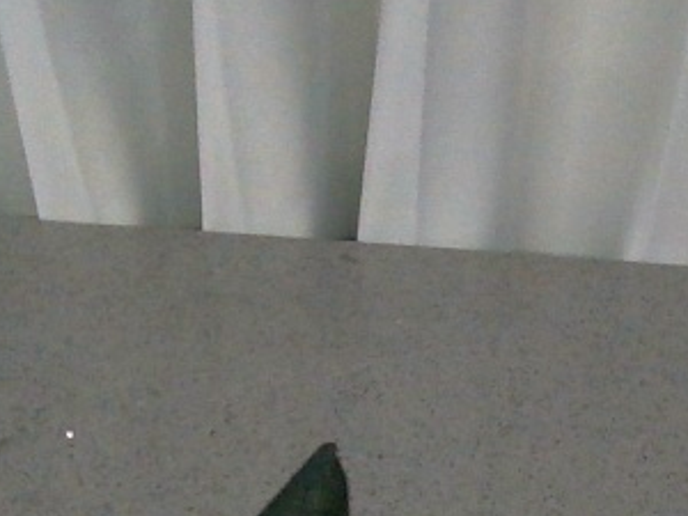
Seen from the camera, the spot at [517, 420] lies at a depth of 51.6 centimetres.
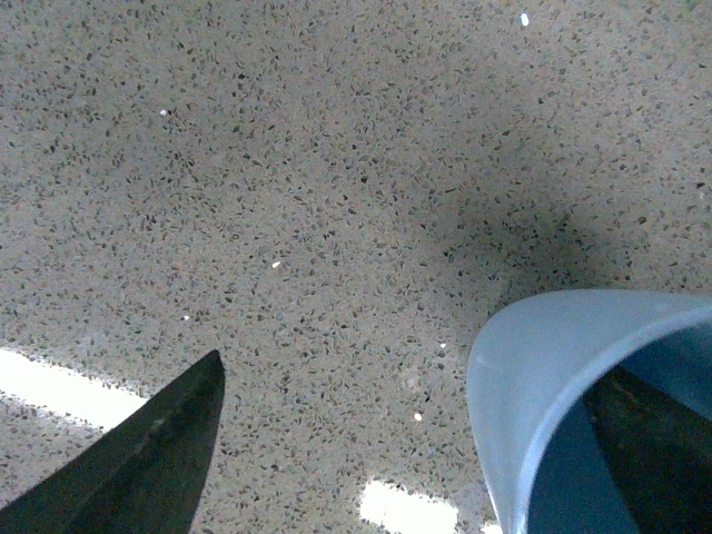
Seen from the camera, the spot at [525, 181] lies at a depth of 17.4 centimetres.
